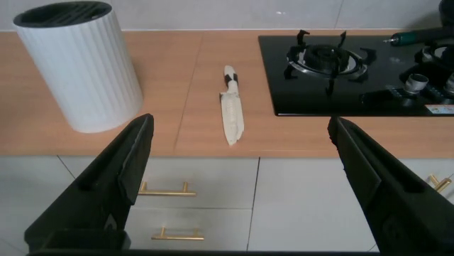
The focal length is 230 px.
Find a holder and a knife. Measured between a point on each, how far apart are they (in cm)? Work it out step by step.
Holder: at (79, 64), depth: about 35.6 cm
Knife: at (232, 113), depth: about 47.2 cm
Difference across the image: about 25.0 cm
Depth difference = 47.2 - 35.6 = 11.6 cm
Distance = sqrt(difference across the image^2 + depth difference^2) = sqrt(25.0^2 + 11.6^2) = 27.6 cm
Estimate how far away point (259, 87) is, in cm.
56.2
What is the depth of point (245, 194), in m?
0.57
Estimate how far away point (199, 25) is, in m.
0.84
